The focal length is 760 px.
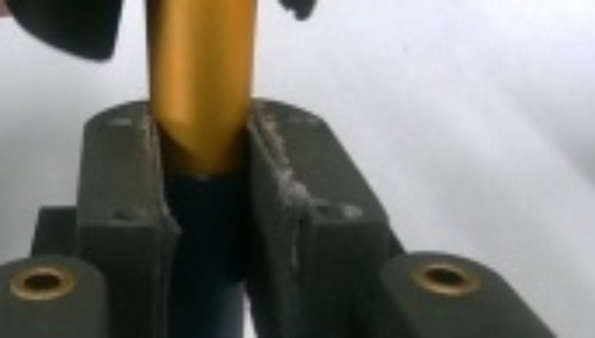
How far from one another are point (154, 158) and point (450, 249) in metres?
0.186

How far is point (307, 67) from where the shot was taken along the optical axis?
0.343 metres

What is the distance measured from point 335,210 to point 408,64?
0.852ft

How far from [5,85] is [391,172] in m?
0.201

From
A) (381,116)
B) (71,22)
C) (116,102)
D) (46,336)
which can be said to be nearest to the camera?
(46,336)

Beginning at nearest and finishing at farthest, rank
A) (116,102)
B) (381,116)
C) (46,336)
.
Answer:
(46,336) < (381,116) < (116,102)

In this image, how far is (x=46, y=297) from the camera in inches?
2.63

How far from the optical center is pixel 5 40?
1.307ft

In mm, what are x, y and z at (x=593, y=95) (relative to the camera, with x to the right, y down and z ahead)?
(106, -26, 305)

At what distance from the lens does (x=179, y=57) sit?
3.57 inches

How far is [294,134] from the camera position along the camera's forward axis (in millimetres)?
98

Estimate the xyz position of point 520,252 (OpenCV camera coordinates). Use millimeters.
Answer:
(68, 27, 255)

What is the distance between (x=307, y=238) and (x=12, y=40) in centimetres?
36.3

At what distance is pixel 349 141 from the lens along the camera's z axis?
0.305 metres

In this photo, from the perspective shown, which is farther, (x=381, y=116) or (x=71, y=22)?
(x=381, y=116)

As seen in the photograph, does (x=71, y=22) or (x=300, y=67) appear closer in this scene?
(x=71, y=22)

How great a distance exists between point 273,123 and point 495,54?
247 mm

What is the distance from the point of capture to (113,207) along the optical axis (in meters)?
0.077

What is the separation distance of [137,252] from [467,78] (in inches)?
10.38

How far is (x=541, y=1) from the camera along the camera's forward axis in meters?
0.352

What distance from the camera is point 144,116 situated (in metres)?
0.097

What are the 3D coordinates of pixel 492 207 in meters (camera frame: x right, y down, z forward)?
(0.063, 0.013, 0.270)
